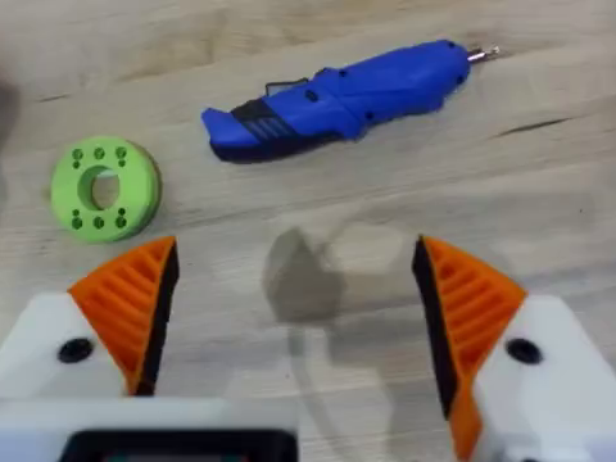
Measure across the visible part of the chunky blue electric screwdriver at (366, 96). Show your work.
Physical span ≈ 19.6 cm
Endpoints: (211, 137), (469, 69)
Span in pixels = √((469 − 211)² + (137 − 69)²) = 267 px
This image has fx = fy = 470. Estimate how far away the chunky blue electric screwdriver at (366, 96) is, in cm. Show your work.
Distance = focal length × physical span ÷ span in pixels = 470 × 19.6 ÷ 267 = 34.5 cm
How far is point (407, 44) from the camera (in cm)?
38.2
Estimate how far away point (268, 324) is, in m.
0.383
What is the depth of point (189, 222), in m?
0.397
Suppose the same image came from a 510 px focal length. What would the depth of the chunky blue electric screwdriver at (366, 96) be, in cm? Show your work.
Distance = focal length × physical span ÷ span in pixels = 510 × 19.6 ÷ 267 = 37.4 cm
